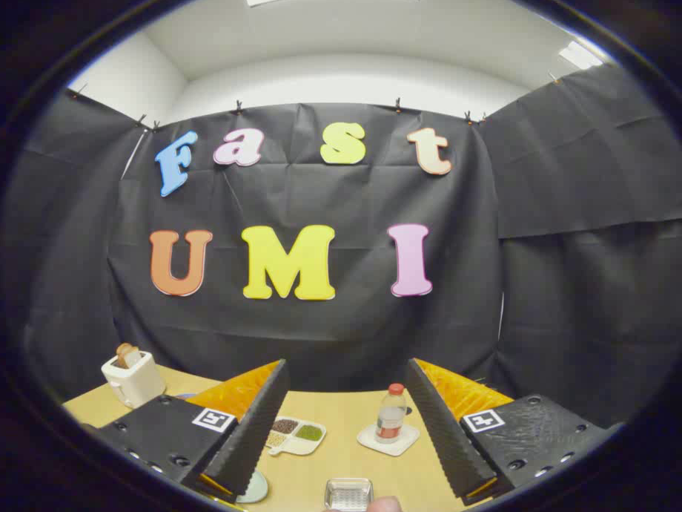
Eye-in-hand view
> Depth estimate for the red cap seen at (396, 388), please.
39.2 cm
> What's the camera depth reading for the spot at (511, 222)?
77.0 cm
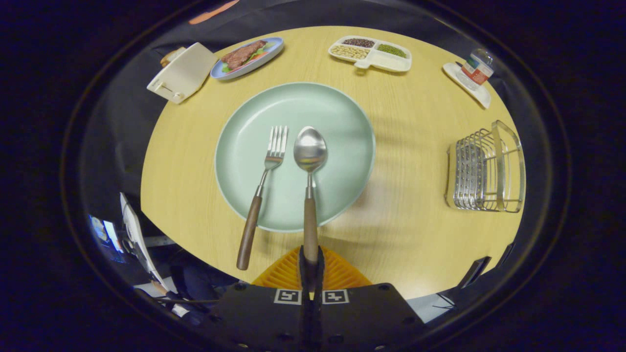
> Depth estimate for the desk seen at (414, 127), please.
17.7 cm
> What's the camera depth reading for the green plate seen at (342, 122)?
18.3 cm
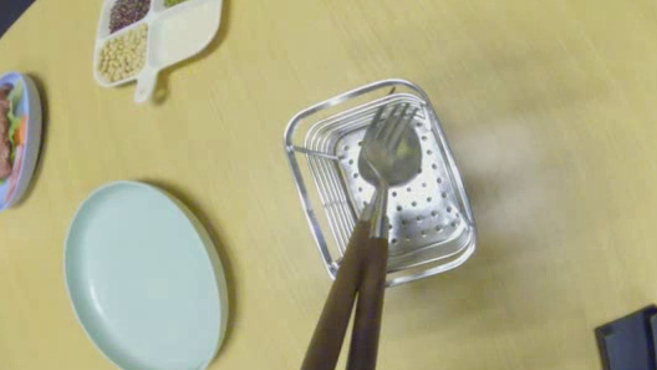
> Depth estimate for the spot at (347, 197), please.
28.9 cm
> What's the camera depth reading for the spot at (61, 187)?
39.2 cm
